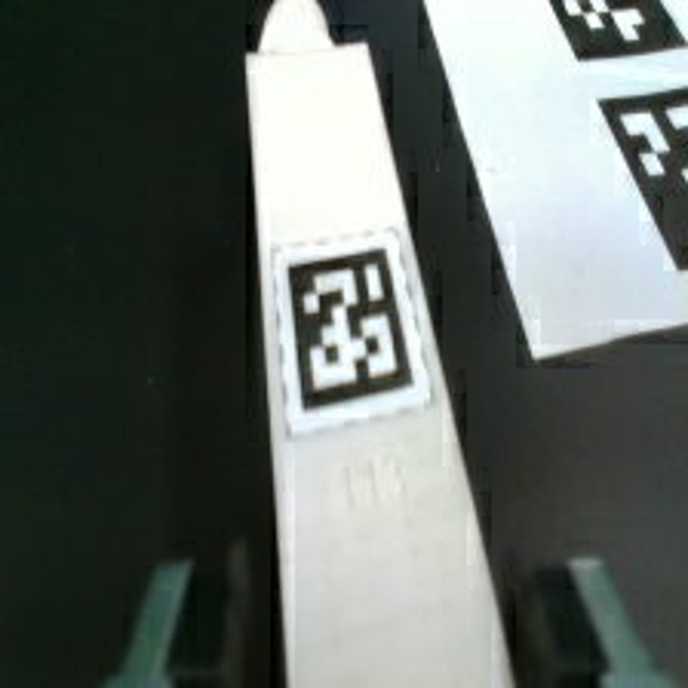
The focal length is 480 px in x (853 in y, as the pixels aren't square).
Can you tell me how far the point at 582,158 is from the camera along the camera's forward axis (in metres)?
0.159

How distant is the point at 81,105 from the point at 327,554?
0.136 metres

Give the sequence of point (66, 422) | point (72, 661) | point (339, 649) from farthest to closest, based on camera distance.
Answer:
1. point (66, 422)
2. point (72, 661)
3. point (339, 649)

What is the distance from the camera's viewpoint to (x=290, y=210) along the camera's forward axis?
9.5 centimetres

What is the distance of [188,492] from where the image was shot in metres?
0.108

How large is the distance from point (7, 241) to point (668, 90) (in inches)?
8.56

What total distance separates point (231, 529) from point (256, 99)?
0.175 feet

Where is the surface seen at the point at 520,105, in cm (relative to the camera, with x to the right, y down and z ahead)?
(6.0, -4.5, 16.9)

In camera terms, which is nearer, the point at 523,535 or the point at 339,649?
the point at 339,649

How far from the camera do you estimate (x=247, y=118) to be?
159 mm

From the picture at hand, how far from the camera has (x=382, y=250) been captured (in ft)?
0.301

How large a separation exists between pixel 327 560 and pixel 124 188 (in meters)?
0.107

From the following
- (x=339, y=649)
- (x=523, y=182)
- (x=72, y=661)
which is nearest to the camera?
(x=339, y=649)

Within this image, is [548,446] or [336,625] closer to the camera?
[336,625]

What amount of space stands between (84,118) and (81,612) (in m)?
0.097

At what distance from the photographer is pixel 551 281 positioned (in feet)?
0.452

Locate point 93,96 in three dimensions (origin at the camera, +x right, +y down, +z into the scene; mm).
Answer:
(-84, -45, 160)

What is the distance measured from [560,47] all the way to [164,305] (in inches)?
5.96

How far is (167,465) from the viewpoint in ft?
0.360

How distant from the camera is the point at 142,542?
0.337 feet

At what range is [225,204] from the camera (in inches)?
5.63

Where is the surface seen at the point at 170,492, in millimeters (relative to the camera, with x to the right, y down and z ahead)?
(-39, 19, 107)

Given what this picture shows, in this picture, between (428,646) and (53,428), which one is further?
(53,428)
